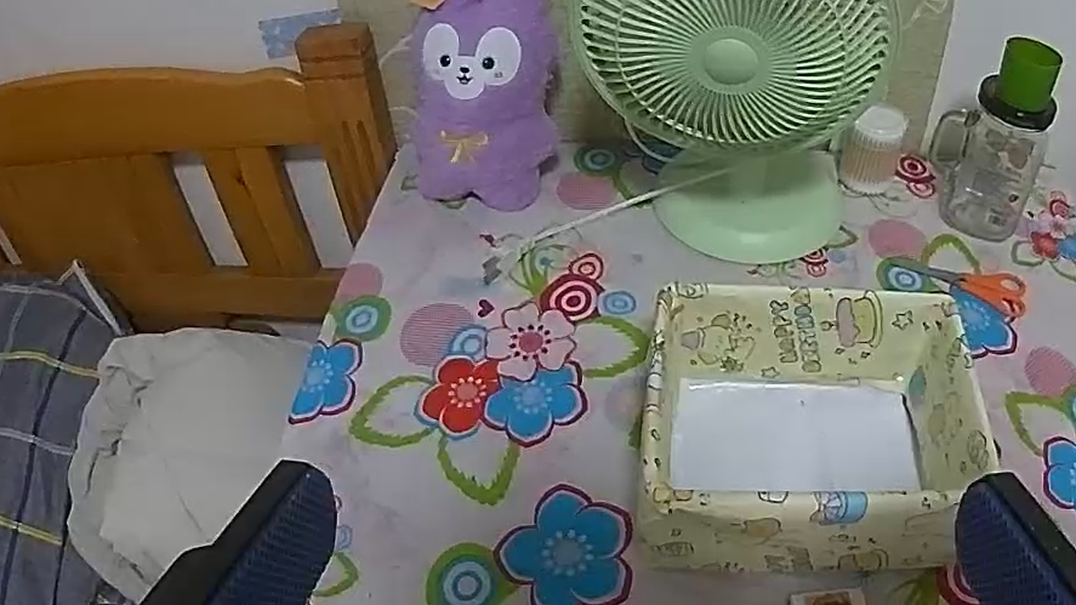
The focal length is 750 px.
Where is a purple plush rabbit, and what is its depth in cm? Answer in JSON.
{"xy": [488, 49], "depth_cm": 61.0}
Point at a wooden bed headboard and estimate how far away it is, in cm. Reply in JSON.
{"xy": [70, 164], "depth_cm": 72.7}
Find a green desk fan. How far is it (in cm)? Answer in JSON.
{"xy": [730, 5], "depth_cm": 43.0}
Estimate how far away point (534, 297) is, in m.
0.600
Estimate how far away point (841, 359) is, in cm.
49.7
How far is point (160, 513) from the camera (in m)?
0.496
